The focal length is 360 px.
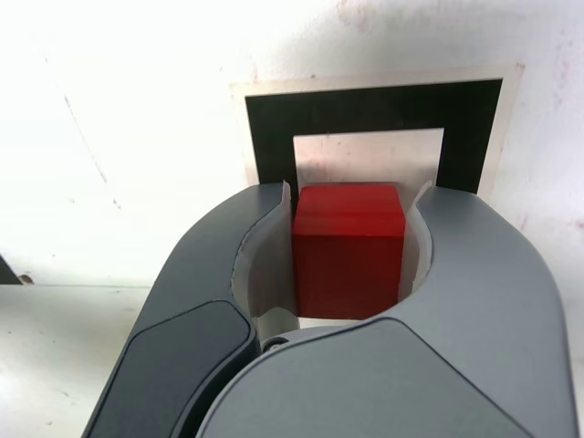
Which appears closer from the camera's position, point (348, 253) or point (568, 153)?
point (348, 253)

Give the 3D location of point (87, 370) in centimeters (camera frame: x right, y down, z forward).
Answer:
(-16.4, 12.3, 28.6)

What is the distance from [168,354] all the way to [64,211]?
160 millimetres

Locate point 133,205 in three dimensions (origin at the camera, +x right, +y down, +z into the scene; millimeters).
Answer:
(-80, -7, 183)

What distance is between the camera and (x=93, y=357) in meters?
0.272

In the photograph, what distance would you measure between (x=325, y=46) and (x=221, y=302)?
102 millimetres

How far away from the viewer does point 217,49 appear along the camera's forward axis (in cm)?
13.5

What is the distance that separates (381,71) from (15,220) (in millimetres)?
207

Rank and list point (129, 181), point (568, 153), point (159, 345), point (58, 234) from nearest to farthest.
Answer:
point (159, 345), point (568, 153), point (129, 181), point (58, 234)

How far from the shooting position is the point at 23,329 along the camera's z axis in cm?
26.2

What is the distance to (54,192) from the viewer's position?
18.3cm

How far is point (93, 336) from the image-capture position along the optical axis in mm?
255

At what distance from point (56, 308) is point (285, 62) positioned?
0.226 metres

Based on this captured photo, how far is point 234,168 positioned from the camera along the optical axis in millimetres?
163

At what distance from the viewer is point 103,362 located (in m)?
0.276

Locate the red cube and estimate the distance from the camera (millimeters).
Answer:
(348, 255), 123 millimeters

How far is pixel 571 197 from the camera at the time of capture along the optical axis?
0.154 meters

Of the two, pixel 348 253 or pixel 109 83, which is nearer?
pixel 348 253
